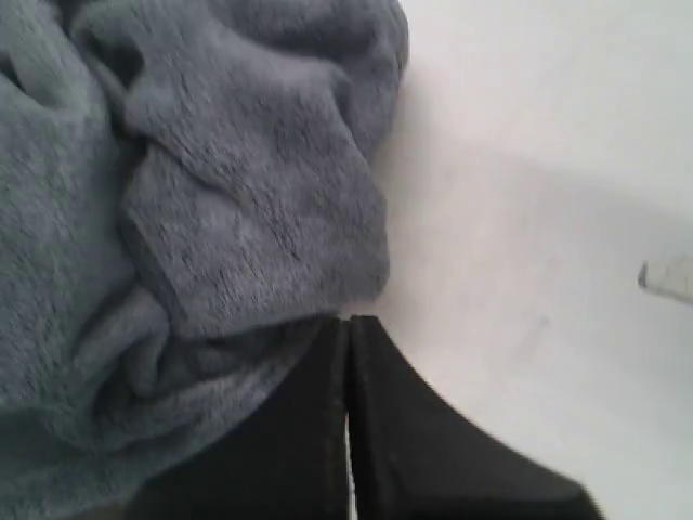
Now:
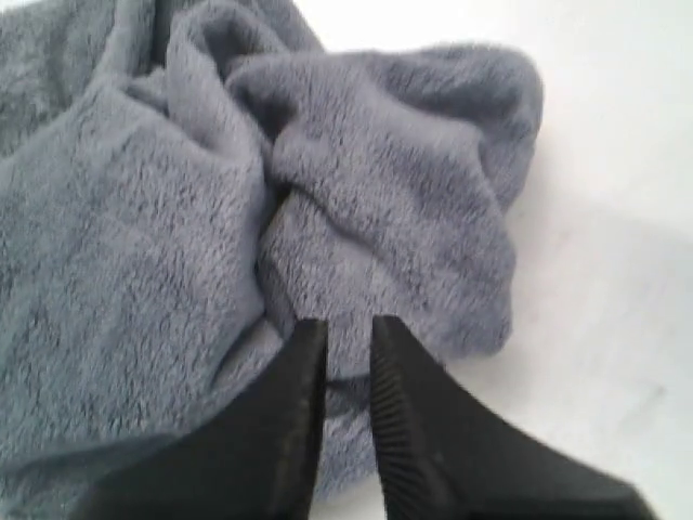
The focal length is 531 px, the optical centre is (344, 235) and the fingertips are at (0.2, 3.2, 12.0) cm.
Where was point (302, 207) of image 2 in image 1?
[158, 160]
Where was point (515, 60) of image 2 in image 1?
out of view
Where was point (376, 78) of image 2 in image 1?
[220, 14]
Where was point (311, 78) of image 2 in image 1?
[149, 16]
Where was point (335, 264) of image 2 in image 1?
[199, 219]
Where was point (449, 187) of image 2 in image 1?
[305, 129]
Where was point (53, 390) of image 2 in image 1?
out of view
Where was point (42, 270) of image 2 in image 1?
out of view
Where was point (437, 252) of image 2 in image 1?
[300, 198]
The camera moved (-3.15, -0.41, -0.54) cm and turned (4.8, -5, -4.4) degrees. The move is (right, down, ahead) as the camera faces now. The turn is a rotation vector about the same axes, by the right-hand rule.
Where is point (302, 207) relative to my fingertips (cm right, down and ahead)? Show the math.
In image 1: (158, 160)
Lens distortion: small
With the camera's turn undone = (158, 160) rotated by (-4.8, 5, 4.4) degrees = (214, 194)
Shift in x = 214 - 302 = -88 px
Pixels from centre = 214 - 344 = -130 px
Depth = (focal length · move right - pixels from centre · move ahead) / shift = (531 · (-3.15) - (-130) · (-0.54)) / (-88) = (-1672.65 - 70.2) / (-88) = -1742.85 / (-88) = 19.8 cm
Right of the camera = (x - centre x) · depth / focal length = (302 - 344) · 19.8 / 531 = -1.6 cm
Down from the camera = (y - centre y) · depth / focal length = (207 - 235) · 19.8 / 531 = -1.0 cm
Offset = (right, down, depth) - fingertips = (-1.6, -1.0, 19.8) - (0.2, 3.2, 12.0) = (-1.8, -4.2, 7.8) cm
Between the fingers? no
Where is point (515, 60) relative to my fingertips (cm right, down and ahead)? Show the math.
In image 1: out of view, so can't triangulate
Depth ≈ 20.4 cm
Right of the camera = (x - centre x) · depth / focal length = (515 - 344) · 20.4 / 531 = 6.6 cm
Down from the camera = (y - centre y) · depth / focal length = (60 - 235) · 20.4 / 531 = -6.7 cm
Offset = (right, down, depth) - fingertips = (6.6, -6.7, 20.4) - (0.2, 3.2, 12.0) = (6.4, -9.9, 8.4) cm
Between the fingers? no
